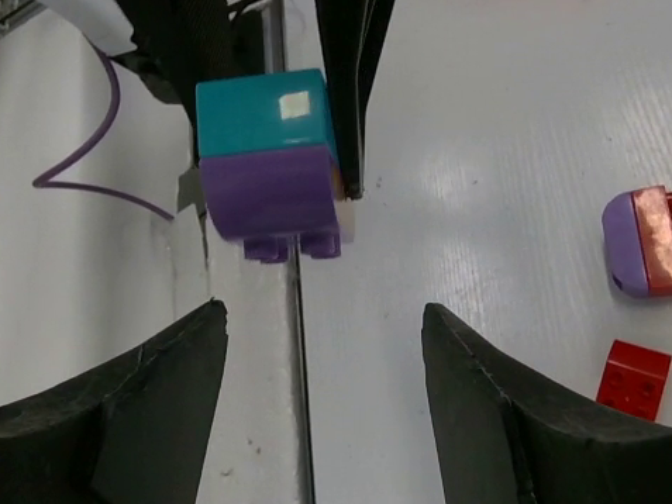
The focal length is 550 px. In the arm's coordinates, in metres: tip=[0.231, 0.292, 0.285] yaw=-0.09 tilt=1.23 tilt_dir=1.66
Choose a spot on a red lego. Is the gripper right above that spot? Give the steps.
Red lego: at (636, 370)
Where the gripper would land: (521, 379)
Error right in the picture ~ 0.071 m
Error up in the picture ~ -0.001 m
Picture right, in the arm's axes = (cos(yaw), sin(yaw)) = (cos(-0.09), sin(-0.09)) = (0.996, -0.090)
Picture up, in the arm's axes = (-sin(yaw), cos(yaw)) = (0.090, 0.996)
Move = error right * picture right + error up * picture up = 0.071 * (0.996, -0.090) + (-0.001) * (0.090, 0.996) = (0.071, -0.007) m
Goal = tip + move = (0.231, 0.292) + (0.071, -0.007) = (0.302, 0.285) m
Length of the move = sqrt(0.071**2 + (-0.007)**2) = 0.071 m
Lined up (within 0.02 m)? 0.071 >= 0.02, so no
